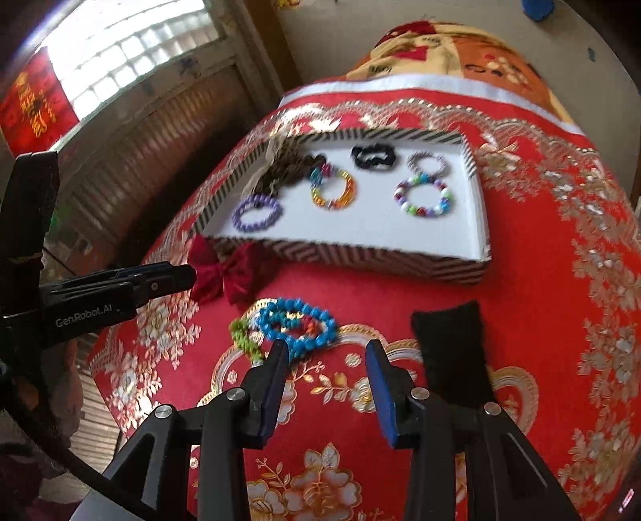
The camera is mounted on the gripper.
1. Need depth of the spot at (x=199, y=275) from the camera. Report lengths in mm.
259
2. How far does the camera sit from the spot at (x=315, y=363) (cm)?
19.5
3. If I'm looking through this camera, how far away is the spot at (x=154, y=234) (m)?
0.486
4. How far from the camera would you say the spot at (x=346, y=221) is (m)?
0.264
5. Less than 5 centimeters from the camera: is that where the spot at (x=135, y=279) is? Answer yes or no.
no
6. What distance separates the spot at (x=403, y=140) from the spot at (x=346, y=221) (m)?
0.170
